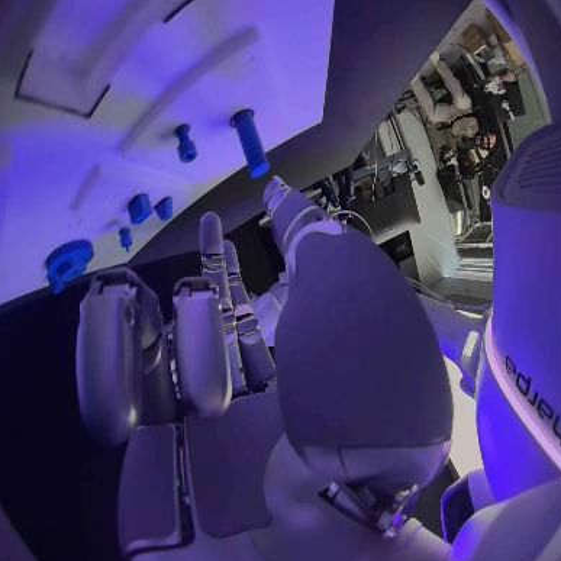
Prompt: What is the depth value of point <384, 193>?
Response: 1248 mm

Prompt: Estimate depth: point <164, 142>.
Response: 114 mm

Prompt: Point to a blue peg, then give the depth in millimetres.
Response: <250, 142>, 132 mm

